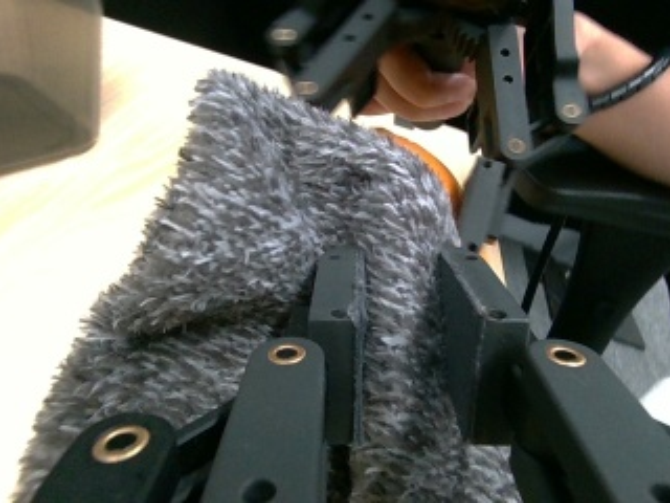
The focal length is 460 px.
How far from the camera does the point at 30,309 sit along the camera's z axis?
0.207 metres

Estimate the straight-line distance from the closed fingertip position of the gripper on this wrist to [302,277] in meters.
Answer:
0.027

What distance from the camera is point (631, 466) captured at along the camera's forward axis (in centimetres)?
4.7

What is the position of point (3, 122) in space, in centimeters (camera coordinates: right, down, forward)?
(-17.6, -6.8, 24.9)

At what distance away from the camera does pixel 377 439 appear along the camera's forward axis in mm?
87

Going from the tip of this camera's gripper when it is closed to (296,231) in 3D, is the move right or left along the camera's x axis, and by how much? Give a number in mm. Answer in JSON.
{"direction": "left", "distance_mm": 24}

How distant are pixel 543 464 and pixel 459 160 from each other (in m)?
0.386

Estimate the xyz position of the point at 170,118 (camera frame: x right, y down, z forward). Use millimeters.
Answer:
(-126, -102, 355)

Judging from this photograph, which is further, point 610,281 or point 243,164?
point 610,281

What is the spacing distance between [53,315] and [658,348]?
1611mm

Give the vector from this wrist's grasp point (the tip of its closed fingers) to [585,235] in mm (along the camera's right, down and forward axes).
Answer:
(224, -23, 309)

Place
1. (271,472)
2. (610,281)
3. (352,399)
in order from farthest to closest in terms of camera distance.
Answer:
(610,281), (352,399), (271,472)

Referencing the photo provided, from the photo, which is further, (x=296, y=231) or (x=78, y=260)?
(x=78, y=260)

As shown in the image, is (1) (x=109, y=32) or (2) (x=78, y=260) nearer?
(2) (x=78, y=260)

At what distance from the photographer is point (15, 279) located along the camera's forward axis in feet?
0.710

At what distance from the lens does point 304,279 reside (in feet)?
0.318

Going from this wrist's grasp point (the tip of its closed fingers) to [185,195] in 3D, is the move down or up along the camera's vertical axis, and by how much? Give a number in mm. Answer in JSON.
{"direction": "up", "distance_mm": 18}

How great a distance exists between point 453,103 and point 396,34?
0.195 feet

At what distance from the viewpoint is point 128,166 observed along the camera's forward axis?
298 millimetres

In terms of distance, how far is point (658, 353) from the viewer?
1325 millimetres

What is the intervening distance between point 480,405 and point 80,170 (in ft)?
0.936

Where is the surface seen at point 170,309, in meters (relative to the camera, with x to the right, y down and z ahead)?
(-0.031, 0.011, 0.088)

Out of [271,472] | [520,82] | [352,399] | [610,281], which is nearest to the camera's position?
[271,472]

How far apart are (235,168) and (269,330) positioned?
0.112 ft

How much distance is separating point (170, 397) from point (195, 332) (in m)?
0.013

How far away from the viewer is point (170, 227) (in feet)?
0.289

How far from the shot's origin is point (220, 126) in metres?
0.093
